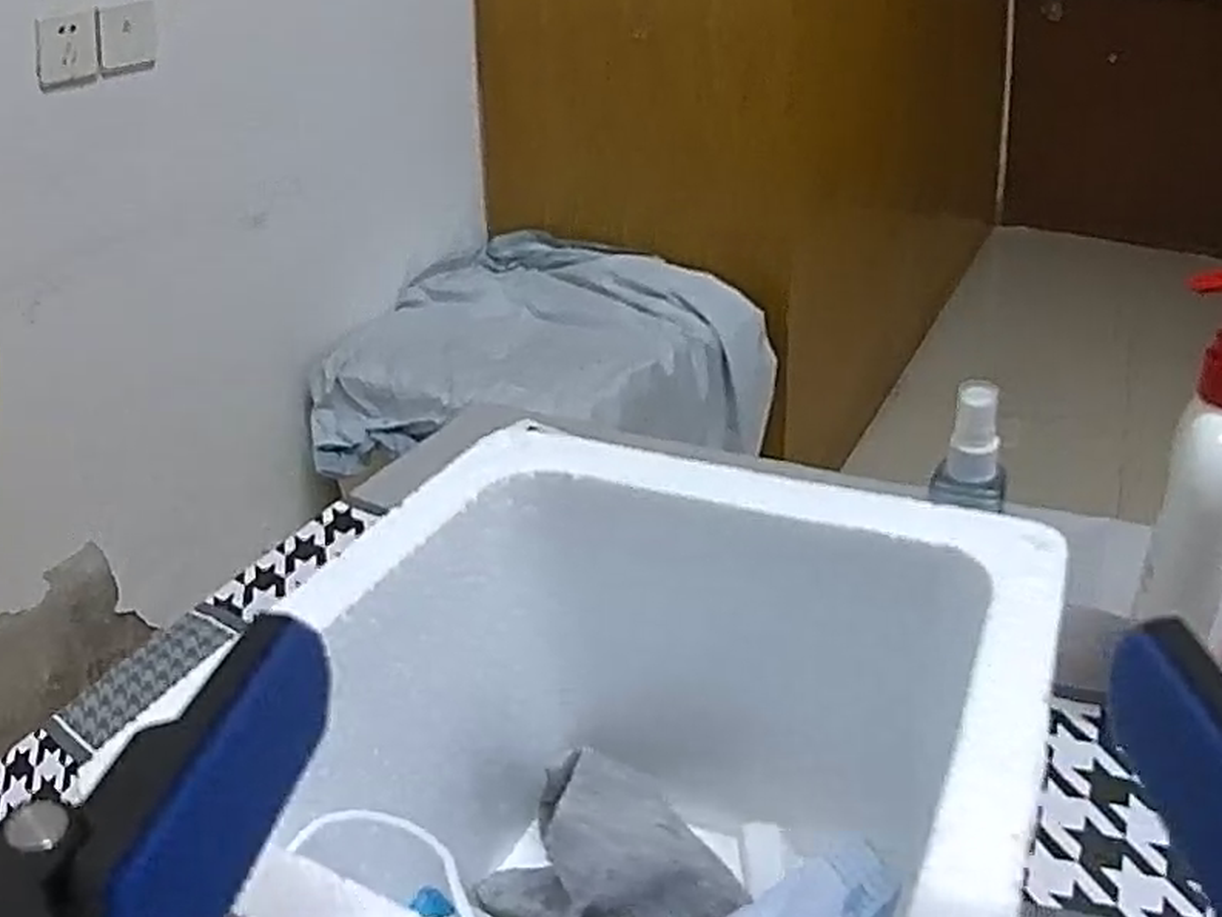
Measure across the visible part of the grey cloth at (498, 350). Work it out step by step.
Physical size ≈ 68.6 cm
Edges: (324, 360), (766, 335)
Size in pixels = √((766 − 324)² + (360 − 335)²) = 443 px
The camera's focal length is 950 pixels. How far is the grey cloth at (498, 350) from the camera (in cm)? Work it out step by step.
Depth = focal length × physical size / size in pixels = 950 × 68.6 / 443 = 147.1 cm
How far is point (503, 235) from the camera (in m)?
1.728
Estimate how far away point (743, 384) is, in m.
1.477
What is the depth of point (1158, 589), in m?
0.350
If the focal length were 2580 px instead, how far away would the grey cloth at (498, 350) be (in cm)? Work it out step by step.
Depth = focal length × physical size / size in pixels = 2580 × 68.6 / 443 = 399.5 cm
